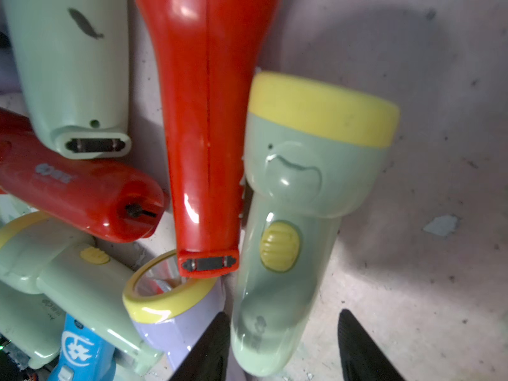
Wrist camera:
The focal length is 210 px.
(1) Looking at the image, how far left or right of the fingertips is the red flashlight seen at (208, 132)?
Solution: The left-right offset of the red flashlight seen at (208, 132) with respect to the end effector is 24 mm to the left.
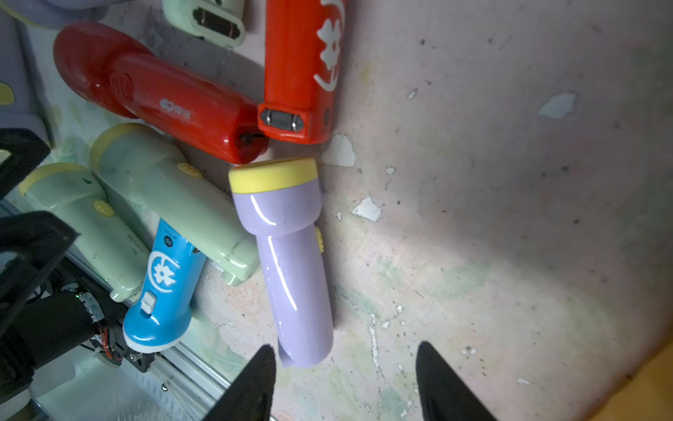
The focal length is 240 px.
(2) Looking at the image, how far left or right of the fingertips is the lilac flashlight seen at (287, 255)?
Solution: The left-right offset of the lilac flashlight seen at (287, 255) with respect to the end effector is 29 mm to the left.
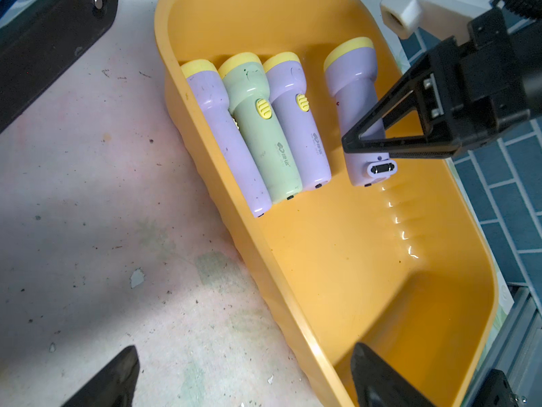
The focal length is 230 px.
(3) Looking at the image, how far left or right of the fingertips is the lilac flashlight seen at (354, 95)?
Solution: The left-right offset of the lilac flashlight seen at (354, 95) with respect to the end effector is 106 mm to the right.
